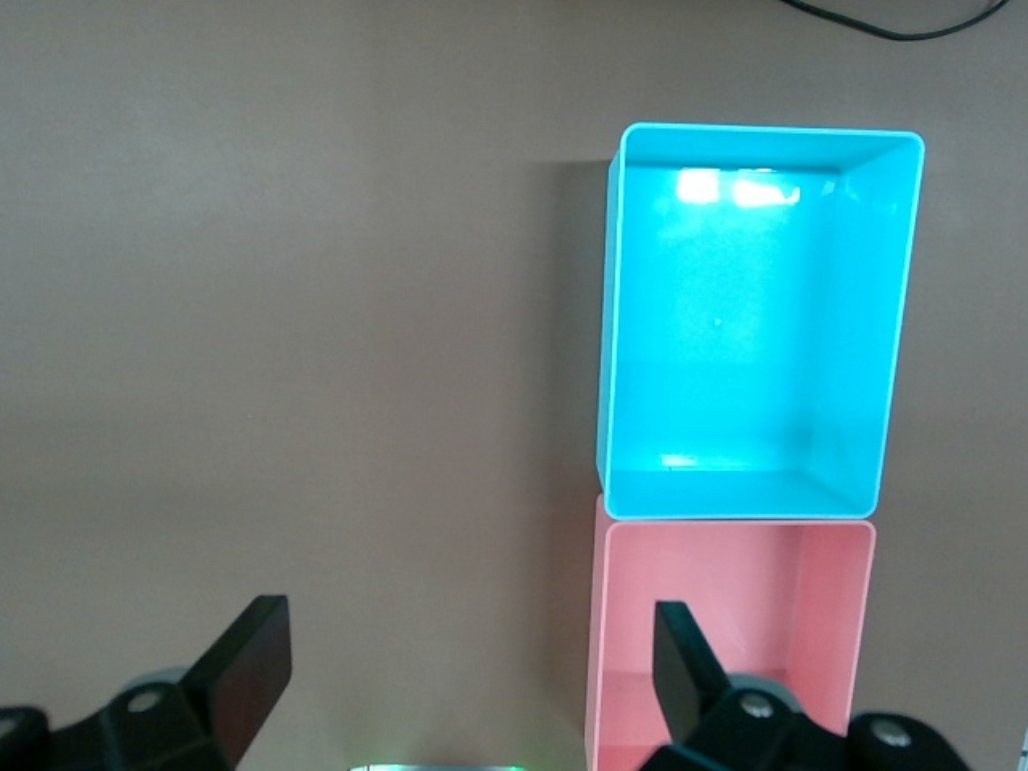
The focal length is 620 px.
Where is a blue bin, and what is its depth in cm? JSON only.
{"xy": [755, 277], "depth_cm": 59.8}
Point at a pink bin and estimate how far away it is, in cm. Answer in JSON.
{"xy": [773, 590], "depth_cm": 65.8}
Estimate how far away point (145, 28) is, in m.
0.534
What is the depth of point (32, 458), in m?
0.602
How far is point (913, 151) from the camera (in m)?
0.495
